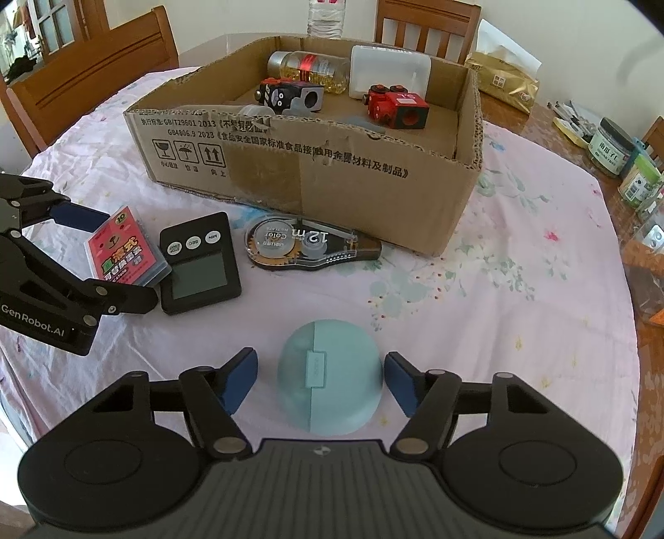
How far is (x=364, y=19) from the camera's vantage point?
2.902ft

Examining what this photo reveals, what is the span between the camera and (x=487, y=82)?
36.7cm

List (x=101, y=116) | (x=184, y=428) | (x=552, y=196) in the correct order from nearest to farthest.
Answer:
(x=184, y=428) → (x=552, y=196) → (x=101, y=116)

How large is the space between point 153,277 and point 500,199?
28.1cm

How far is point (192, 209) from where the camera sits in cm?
21.9

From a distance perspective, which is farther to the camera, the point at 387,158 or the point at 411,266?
the point at 411,266

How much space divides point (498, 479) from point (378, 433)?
10.8 centimetres

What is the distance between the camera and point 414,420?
66mm

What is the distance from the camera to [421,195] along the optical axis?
0.156 metres

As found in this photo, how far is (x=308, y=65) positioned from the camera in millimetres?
275

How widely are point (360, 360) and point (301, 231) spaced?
0.304ft

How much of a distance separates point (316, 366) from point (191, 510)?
0.341ft

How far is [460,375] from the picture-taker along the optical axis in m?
0.158

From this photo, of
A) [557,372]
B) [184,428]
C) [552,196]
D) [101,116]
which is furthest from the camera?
[101,116]

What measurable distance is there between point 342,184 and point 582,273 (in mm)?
222

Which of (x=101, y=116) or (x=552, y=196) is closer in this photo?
(x=552, y=196)

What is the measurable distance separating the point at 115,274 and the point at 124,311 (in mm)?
38

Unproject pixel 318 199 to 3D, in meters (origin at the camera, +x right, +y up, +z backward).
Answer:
(-0.002, 0.053, -0.187)

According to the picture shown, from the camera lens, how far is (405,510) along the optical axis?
3.8 cm

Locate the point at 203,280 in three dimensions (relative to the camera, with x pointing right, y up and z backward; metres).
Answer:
(-0.072, 0.002, -0.179)

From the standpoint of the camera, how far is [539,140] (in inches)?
12.60

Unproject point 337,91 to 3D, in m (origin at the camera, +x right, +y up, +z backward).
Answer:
(0.017, 0.214, -0.296)

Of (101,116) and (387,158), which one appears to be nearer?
(387,158)
